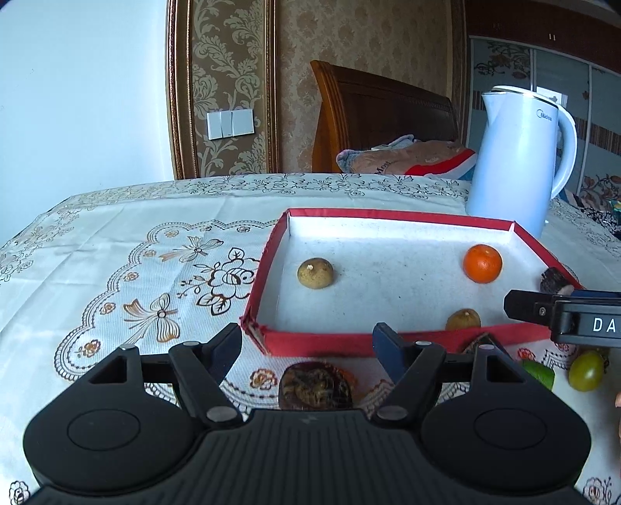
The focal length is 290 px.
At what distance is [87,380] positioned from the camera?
0.061 meters

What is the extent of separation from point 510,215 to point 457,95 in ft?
8.923

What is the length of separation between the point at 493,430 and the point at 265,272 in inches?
8.28

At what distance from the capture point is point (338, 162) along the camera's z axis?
1132mm

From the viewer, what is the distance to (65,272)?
0.274m

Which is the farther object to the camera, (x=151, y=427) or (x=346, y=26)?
(x=346, y=26)

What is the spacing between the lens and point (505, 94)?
0.301 metres

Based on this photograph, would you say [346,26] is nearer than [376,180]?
No

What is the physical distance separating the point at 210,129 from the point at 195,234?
0.614 meters

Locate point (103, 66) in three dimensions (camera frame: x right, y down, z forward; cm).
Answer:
(-58.3, -55.0, 53.9)

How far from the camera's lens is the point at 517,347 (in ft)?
0.619

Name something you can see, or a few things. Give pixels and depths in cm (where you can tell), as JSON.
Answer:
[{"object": "yellow-green fruit", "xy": [586, 371]}, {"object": "wrinkled brown fruit", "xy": [315, 389], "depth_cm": 15.0}, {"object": "red-rimmed tray", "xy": [311, 344], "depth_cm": 17.9}, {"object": "table", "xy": [117, 249], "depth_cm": 32.4}]

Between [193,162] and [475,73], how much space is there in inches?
140.03

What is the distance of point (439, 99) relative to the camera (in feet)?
6.358

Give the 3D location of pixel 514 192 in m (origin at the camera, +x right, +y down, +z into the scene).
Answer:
(0.312, -0.099, 0.348)

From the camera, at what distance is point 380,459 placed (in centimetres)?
4.5

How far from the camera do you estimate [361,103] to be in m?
1.205

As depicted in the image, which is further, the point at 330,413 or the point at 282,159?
the point at 282,159
